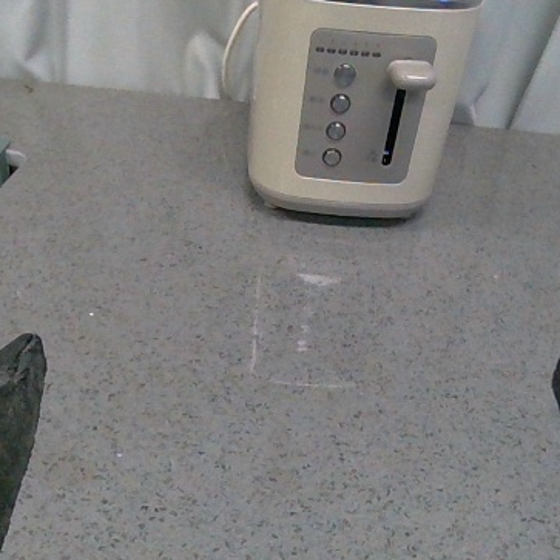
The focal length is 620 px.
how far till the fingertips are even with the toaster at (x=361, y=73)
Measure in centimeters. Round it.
34 cm.
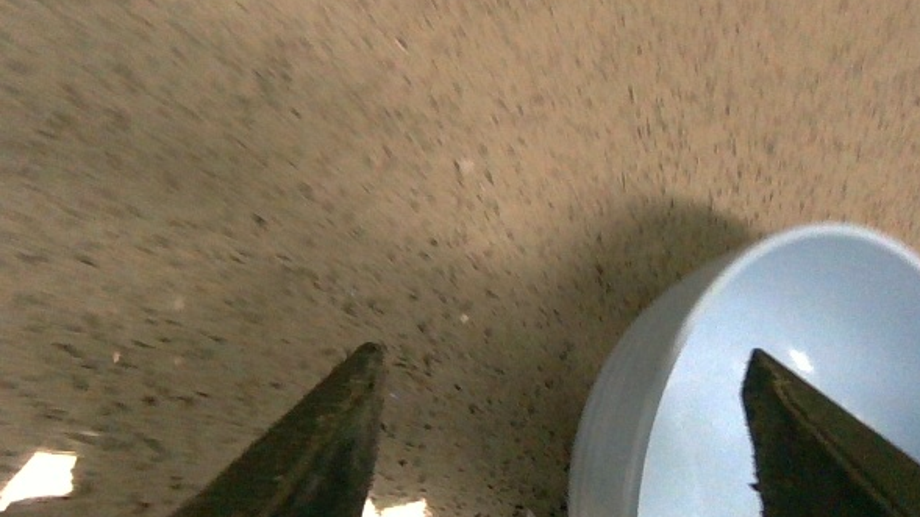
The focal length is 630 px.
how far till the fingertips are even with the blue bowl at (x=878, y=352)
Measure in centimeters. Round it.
7 cm.
